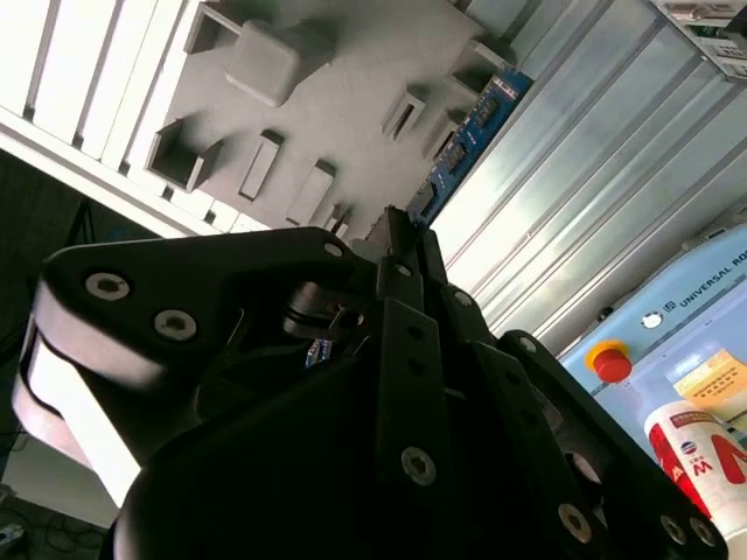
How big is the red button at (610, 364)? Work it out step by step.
True size ≈ 2.9 cm
Edge pixels: (599, 353), (624, 378)
Size in the image = √((624 − 599)² + (378 − 353)²) = 35 px
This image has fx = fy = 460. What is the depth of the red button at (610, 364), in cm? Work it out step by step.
Depth = focal length × true size / size in the image = 460 × 2.9 / 35 = 38.1 cm
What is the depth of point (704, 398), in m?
0.42
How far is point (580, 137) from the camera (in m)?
0.35
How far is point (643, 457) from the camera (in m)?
0.10
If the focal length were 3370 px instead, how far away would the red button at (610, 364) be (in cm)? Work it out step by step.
Depth = focal length × true size / size in the image = 3370 × 2.9 / 35 = 279.2 cm
